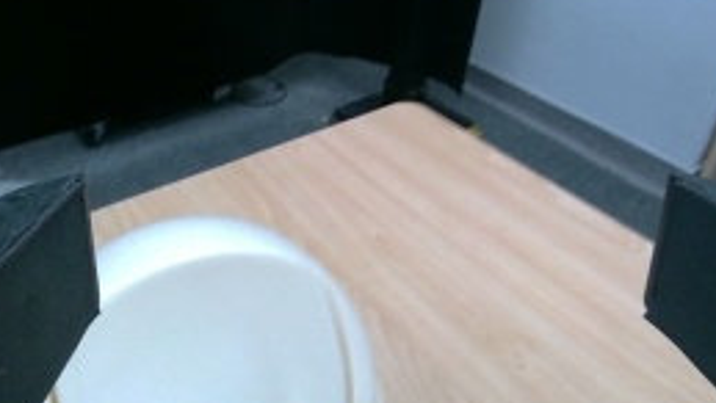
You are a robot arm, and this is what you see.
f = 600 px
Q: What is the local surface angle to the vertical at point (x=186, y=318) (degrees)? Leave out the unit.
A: 31
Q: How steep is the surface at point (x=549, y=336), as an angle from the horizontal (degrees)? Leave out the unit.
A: 0
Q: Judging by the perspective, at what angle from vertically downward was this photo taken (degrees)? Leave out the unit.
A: 51
